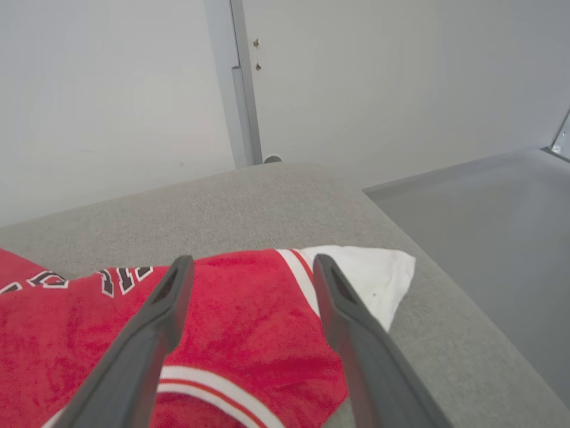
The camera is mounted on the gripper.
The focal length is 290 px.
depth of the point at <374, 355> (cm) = 7.2
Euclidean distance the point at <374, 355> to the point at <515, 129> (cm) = 120.8
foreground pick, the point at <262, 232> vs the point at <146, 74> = point at <262, 232>
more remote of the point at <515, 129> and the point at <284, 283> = point at <515, 129>
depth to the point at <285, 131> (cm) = 69.9
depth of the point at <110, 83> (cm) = 44.1
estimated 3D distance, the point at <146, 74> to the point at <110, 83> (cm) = 6.0
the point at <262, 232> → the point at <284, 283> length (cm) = 10.9
